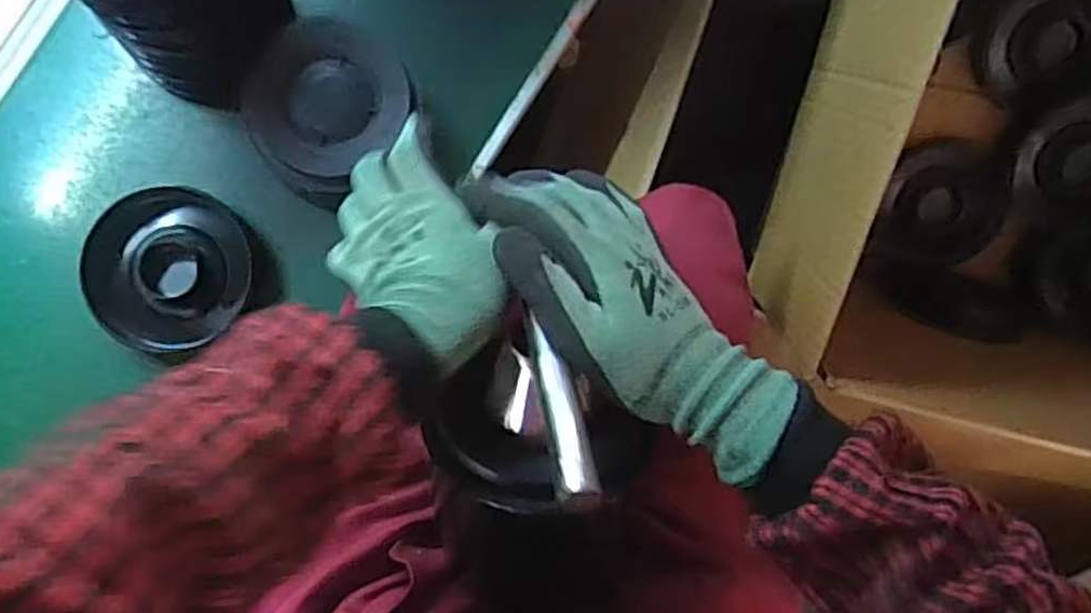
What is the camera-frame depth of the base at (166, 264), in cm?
58.3
